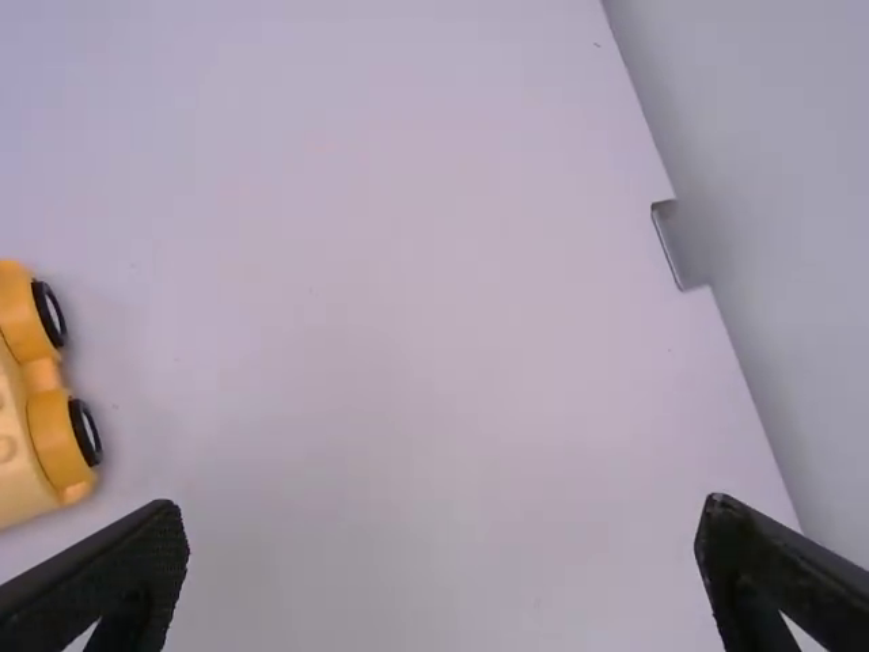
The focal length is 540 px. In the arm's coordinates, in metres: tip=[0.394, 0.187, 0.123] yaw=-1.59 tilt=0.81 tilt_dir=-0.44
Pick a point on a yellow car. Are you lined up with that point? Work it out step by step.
Yellow car: at (49, 438)
Going straight down, the gripper lands at: (298, 500)
Offset right in the image: about -0.091 m
Offset up in the image: about 0.022 m
Image right, in the arm's axes = (cos(yaw), sin(yaw)) = (cos(-1.59), sin(-1.59)) = (-0.019, -1.000)
Image up, in the arm's axes = (-sin(yaw), cos(yaw)) = (1.000, -0.019)
Move = offset right * image right + offset up * image up = -0.091 * (-0.019, -1.000) + 0.022 * (1.000, -0.019) = (0.024, 0.091) m
Target = tip + move = (0.394, 0.187) + (0.024, 0.091) = (0.418, 0.278) m
Distance to move = sqrt(0.024^2 + 0.091^2) = 0.094 m
Lined up (within 0.02 m)? 0.094 >= 0.02, so no
